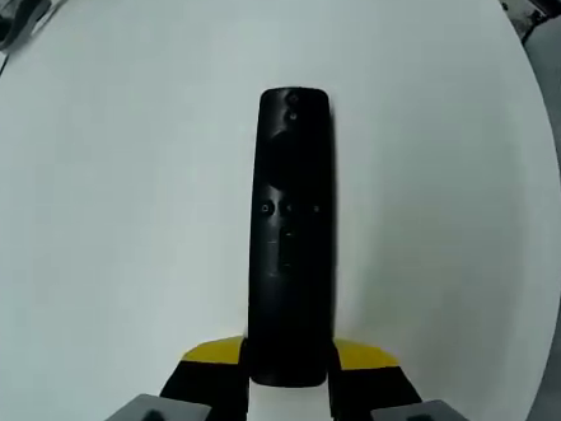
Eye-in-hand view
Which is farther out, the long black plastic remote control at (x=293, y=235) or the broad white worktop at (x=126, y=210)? The broad white worktop is the farther one.
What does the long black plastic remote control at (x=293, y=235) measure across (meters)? 0.037 meters, roughly.
